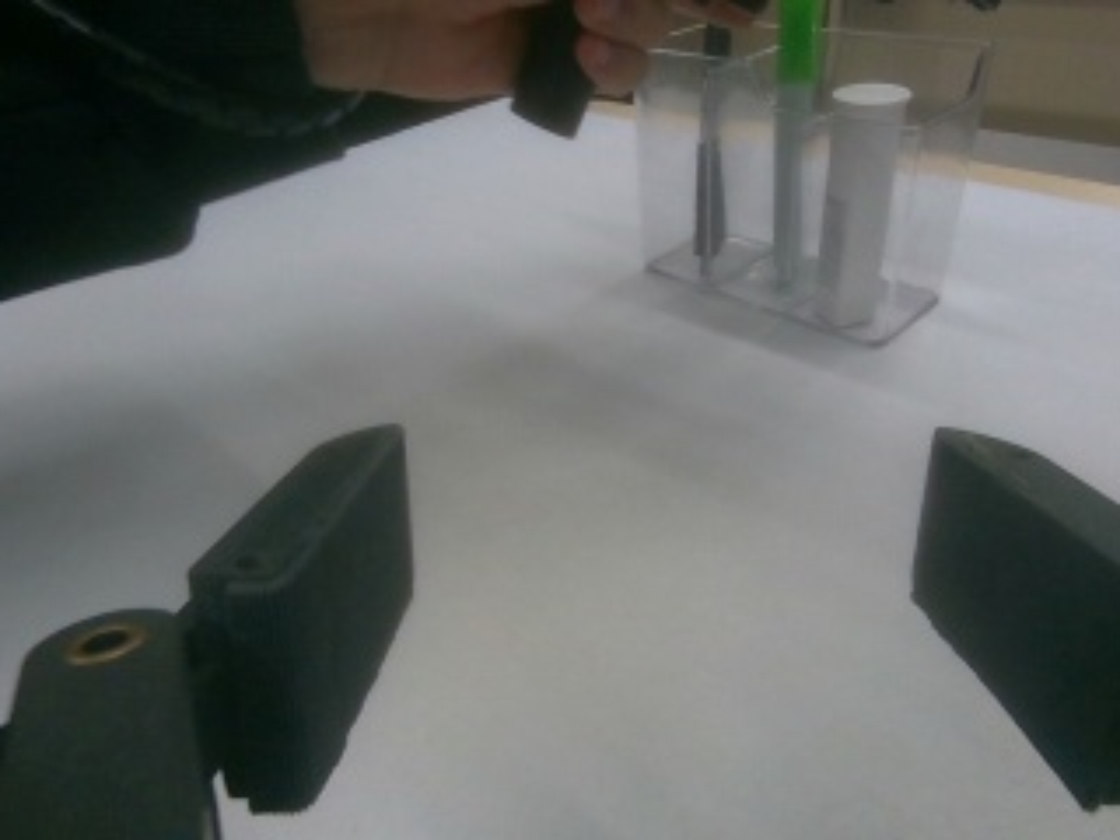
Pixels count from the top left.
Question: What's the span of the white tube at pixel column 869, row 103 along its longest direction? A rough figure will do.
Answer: 9 cm

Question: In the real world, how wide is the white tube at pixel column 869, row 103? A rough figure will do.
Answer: 2 cm

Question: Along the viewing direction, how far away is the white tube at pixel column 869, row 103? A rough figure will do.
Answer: 26 cm

